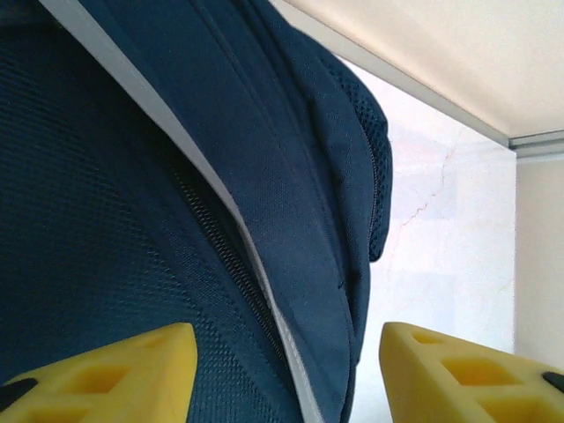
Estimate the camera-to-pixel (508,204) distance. The depth is 52.6 cm.
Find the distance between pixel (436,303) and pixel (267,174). I get 32.3 cm.
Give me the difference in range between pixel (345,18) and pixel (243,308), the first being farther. I'd say 16.3 cm.
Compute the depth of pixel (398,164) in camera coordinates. 34.1 cm or so.
